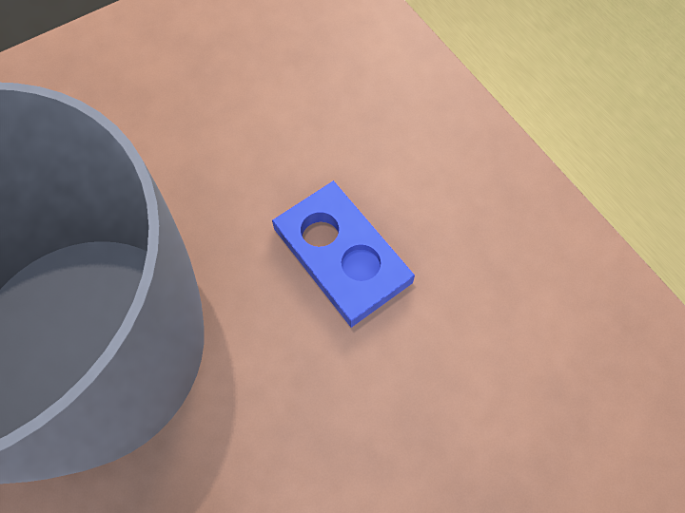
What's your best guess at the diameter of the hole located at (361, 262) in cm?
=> around 2.3cm
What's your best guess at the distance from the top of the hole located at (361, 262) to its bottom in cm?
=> around 0.7cm
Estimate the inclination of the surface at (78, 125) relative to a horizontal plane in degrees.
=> around 89°
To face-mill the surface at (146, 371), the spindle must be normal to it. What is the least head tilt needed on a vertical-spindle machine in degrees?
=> around 88°
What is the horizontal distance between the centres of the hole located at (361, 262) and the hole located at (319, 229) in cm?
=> around 3.3cm
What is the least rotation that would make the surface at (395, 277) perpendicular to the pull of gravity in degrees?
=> around 0°
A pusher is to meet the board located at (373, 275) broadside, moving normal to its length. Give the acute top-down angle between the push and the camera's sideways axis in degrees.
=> around 36°
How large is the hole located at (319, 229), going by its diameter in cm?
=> around 2.3cm
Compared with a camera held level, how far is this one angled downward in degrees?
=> around 66°
